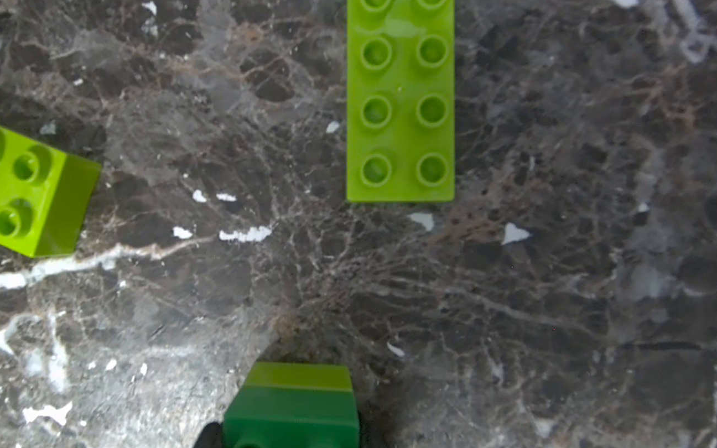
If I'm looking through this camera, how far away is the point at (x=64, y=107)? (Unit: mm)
114 mm

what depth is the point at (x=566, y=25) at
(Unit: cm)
13.3 cm

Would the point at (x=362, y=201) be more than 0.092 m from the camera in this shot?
yep

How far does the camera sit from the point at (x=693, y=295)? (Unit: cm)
13.5 cm

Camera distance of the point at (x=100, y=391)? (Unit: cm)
11.4 cm

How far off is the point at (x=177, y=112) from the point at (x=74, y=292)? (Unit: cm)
6.9 cm

